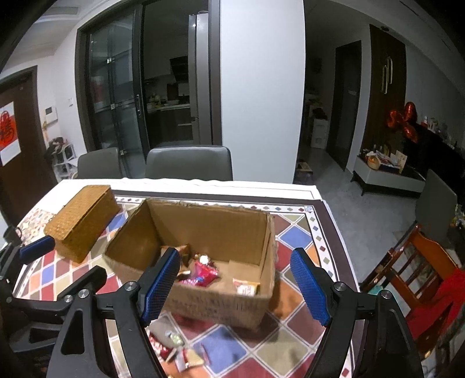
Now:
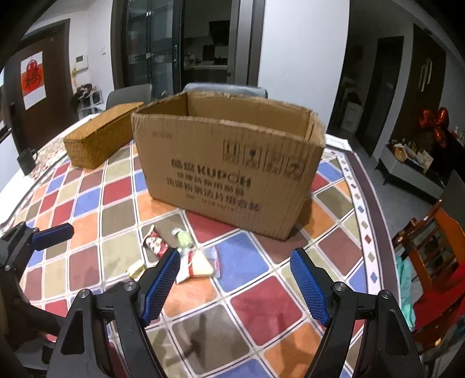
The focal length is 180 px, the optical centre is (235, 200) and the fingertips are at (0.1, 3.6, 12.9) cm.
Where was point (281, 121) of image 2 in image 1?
[239, 225]
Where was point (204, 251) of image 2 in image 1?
[193, 347]
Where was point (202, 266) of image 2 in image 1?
[194, 359]
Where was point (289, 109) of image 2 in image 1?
[247, 213]
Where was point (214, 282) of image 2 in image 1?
[206, 368]
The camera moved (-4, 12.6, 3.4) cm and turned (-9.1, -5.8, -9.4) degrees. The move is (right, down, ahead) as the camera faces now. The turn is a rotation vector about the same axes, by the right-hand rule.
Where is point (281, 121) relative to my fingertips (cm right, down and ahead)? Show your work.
Match in image 1: (239, 225)
Lens distortion: too large to triangulate
Estimated depth ≈ 26.8 cm
Right of the camera ≈ 7.6 cm
Down from the camera ≈ -13.0 cm
From the fingertips = (right, down, depth) − fingertips = (7.6, -13.0, 26.8) − (0.1, 3.6, 12.9) = (7.5, -16.6, 13.9) cm
Between the fingers? no
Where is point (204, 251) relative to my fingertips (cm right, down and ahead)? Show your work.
Match in image 1: (193, 347)
Lens distortion: too large to triangulate
Estimated depth ≈ 22.8 cm
Right of the camera ≈ -4.1 cm
Down from the camera ≈ 6.7 cm
From the fingertips = (right, down, depth) − fingertips = (-4.1, 6.7, 22.8) − (0.1, 3.6, 12.9) = (-4.2, 3.1, 9.9) cm
Between the fingers? no
